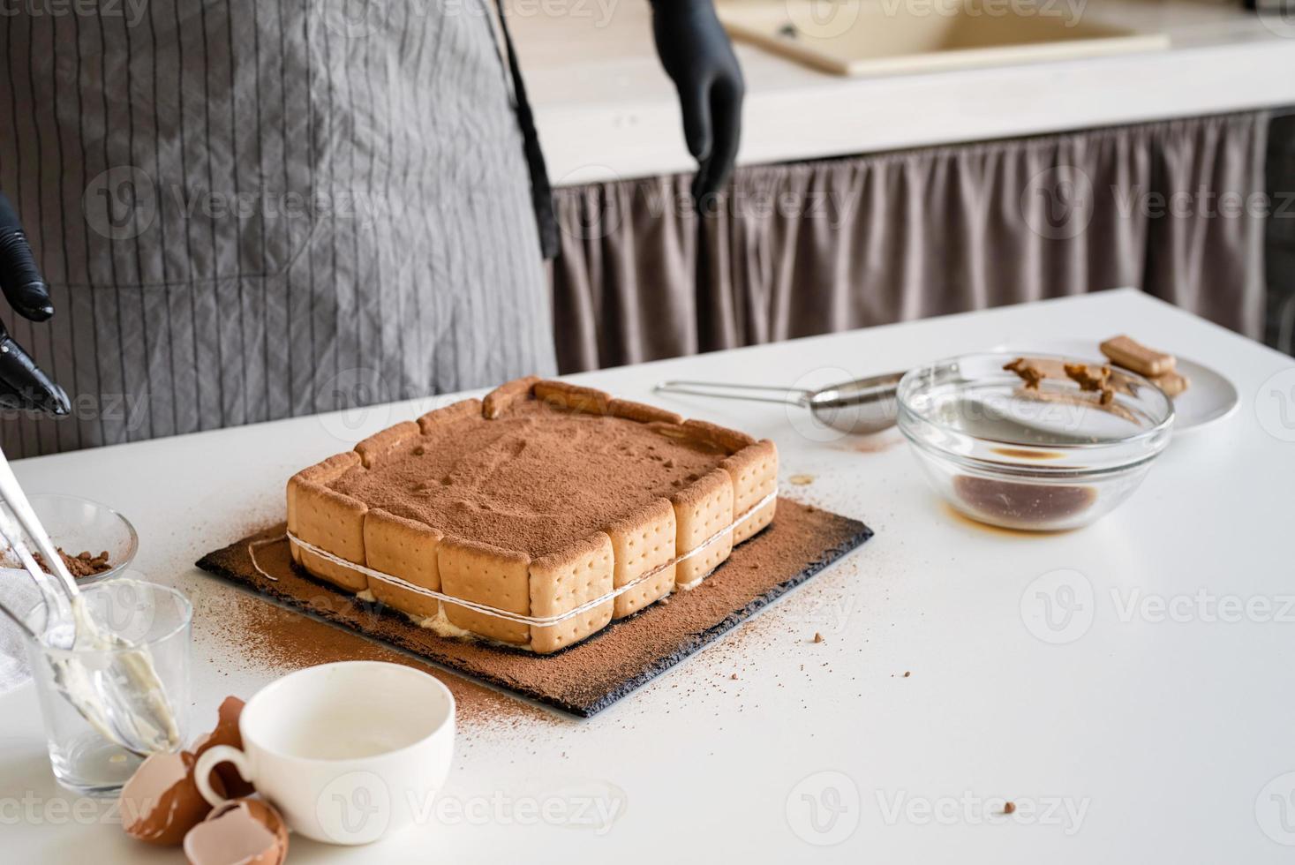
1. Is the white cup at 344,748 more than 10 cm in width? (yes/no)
no
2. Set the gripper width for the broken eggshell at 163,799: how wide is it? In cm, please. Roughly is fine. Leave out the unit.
4
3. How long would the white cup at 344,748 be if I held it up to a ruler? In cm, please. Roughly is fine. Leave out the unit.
12
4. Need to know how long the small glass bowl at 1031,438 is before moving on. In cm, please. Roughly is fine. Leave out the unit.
16
